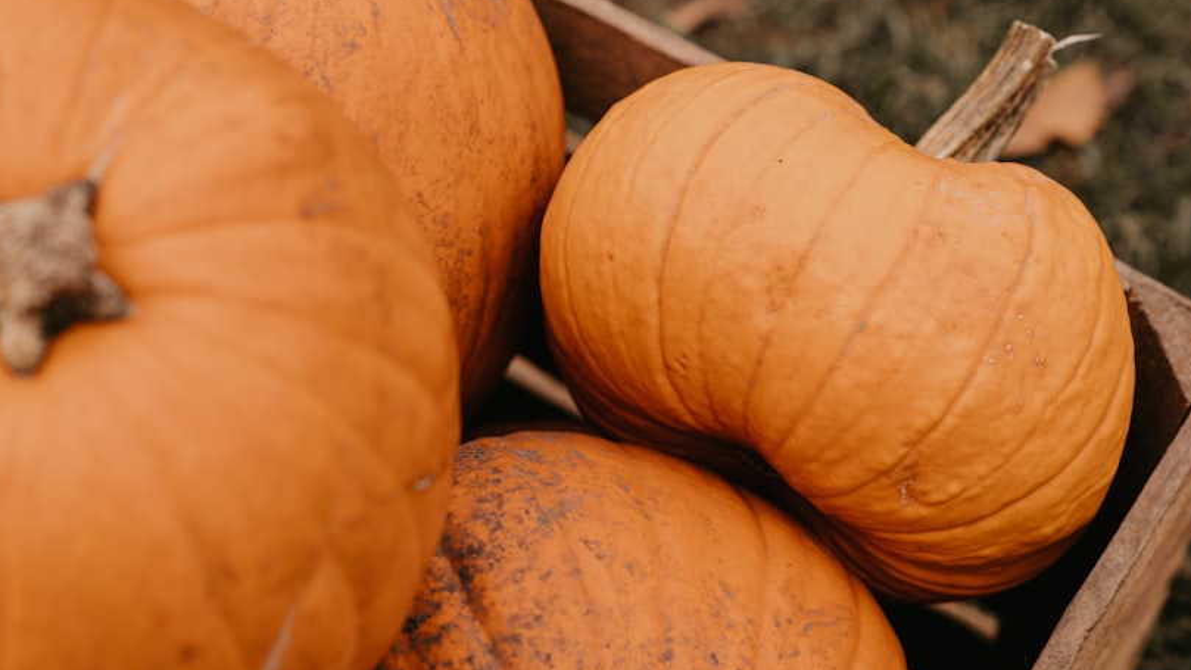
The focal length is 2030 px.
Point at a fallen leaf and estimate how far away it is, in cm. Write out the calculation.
Pixel: (1069, 108)
Edge pixels: (1003, 155), (1125, 71)
Span in pixels = sqrt((1125 - 1003)**2 + (155 - 71)**2) = 148 px
Real span ~ 7.8 cm
Depth = focal length * real span / span in pixels = 2030 * 7.8 / 148 = 107.0 cm
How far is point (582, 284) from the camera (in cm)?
66.4
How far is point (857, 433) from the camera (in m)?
0.622
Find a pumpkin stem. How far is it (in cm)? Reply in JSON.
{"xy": [25, 270], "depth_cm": 49.3}
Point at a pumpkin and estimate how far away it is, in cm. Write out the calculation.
Pixel: (845, 324)
Edge pixels: (567, 165), (1110, 479)
Span in pixels = sqrt((1110 - 567)**2 + (479 - 165)**2) = 627 px
Real span ~ 19.4 cm
Depth = focal length * real span / span in pixels = 2030 * 19.4 / 627 = 62.8 cm
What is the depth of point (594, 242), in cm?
65.6
